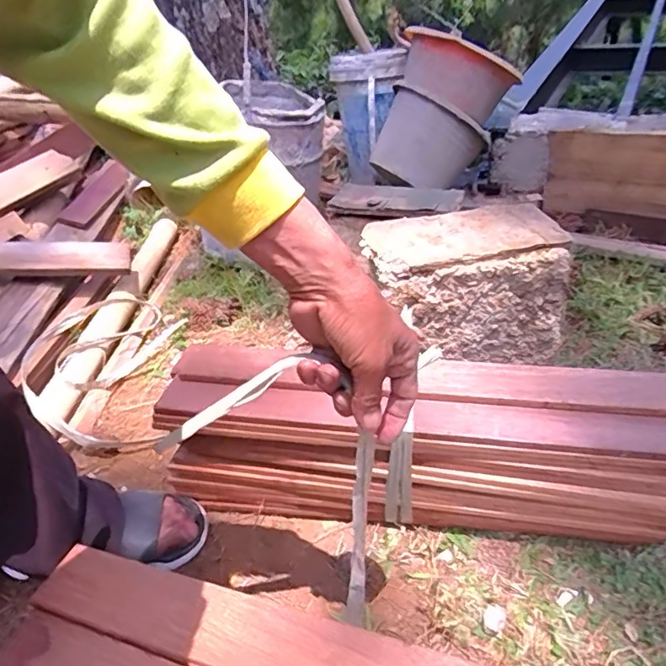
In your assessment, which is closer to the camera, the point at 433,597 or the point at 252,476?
the point at 433,597

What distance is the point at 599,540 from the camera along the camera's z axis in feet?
1.991

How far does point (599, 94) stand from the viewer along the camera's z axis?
2.305 m

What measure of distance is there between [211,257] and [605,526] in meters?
0.963

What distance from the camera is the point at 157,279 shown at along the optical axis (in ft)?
4.092

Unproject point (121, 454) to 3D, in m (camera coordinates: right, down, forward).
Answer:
(-0.317, 0.183, 0.823)

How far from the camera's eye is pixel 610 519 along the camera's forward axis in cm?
57.8

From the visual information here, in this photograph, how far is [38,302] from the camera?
1089 millimetres

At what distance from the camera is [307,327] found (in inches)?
14.68

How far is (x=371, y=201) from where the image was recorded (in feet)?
3.435

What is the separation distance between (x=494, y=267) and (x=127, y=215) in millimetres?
1063

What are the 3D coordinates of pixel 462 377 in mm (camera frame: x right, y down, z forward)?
(154, 53, 627)

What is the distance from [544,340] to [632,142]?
746 millimetres

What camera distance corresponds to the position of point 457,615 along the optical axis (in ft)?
1.926

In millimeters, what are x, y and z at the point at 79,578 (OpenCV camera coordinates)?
(-250, 243, 538)

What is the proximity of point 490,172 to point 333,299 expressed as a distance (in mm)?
1210

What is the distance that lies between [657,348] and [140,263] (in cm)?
109.4

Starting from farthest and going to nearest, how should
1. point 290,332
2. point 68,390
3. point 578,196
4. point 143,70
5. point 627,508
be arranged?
point 578,196
point 290,332
point 68,390
point 627,508
point 143,70

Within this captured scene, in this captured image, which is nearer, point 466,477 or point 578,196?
point 466,477

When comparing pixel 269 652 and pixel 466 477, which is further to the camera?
pixel 466 477

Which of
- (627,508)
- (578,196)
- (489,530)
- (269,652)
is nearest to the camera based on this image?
(269,652)

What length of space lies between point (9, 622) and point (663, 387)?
2.633 feet

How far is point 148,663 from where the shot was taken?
18.26 inches
